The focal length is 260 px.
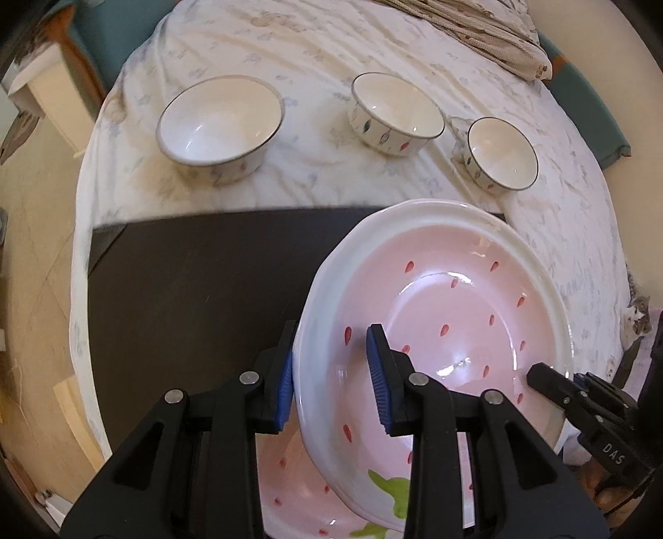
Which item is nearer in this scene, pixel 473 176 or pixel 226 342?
pixel 226 342

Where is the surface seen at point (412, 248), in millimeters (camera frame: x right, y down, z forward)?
(45, -10, 141)

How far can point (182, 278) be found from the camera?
182 mm

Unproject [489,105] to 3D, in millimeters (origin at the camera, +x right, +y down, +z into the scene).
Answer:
(296, -306, 347)

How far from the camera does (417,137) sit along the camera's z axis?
21.8 centimetres

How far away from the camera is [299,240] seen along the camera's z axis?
214 millimetres

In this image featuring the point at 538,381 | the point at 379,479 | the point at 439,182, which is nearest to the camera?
the point at 379,479

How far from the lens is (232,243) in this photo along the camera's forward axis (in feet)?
0.654

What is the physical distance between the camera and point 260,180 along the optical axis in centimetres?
22.1

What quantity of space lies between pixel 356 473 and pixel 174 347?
16.3cm

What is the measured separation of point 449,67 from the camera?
348 mm

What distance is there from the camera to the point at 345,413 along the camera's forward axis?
10.4cm

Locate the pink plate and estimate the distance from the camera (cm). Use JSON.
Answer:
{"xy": [439, 327], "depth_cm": 14.4}

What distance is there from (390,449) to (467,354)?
0.252 ft

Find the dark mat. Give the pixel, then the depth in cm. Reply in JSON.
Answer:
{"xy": [199, 282], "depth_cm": 18.5}

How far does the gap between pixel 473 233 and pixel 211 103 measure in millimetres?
254

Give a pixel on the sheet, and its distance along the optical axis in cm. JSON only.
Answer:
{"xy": [314, 54], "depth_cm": 27.8}

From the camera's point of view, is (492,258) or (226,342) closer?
(492,258)

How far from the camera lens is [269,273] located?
20.1 cm

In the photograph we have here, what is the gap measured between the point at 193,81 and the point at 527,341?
1.445 ft
